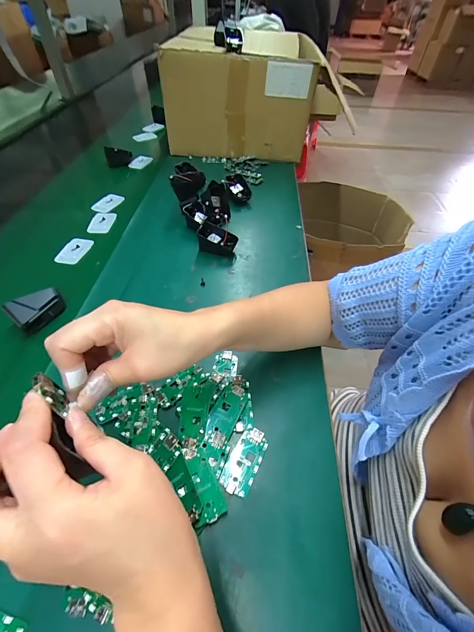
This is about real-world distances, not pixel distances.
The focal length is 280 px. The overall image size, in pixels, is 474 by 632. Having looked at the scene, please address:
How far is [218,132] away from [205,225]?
40.2 centimetres

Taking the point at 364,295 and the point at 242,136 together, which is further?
the point at 242,136

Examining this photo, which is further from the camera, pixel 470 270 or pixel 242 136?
pixel 242 136

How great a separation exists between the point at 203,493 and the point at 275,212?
0.566 metres

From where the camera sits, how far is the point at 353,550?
0.942 feet

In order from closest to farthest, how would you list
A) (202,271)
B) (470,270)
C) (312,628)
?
(470,270)
(312,628)
(202,271)

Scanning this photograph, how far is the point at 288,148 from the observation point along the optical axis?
91.8 cm

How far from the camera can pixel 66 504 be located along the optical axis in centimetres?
12.5

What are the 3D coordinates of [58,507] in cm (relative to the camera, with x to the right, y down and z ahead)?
(-7.9, 8.4, 12.3)

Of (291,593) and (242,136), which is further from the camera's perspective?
(242,136)

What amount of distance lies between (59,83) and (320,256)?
1240 millimetres

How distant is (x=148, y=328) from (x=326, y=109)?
2480 millimetres

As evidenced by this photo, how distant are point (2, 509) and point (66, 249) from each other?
18.64 inches

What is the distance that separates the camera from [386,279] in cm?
26.1

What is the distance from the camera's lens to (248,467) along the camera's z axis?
281 mm

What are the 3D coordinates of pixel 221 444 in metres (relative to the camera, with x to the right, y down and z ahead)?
(-0.016, 0.133, 0.287)

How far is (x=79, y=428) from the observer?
0.550ft

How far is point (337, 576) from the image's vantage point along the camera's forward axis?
25.0 centimetres

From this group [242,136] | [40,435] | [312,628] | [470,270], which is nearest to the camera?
[40,435]

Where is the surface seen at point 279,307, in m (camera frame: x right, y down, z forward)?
(0.043, -0.009, 0.284)

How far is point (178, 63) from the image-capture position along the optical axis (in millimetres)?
616

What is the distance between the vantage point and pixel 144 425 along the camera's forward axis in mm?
302

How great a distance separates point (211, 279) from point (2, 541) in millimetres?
379
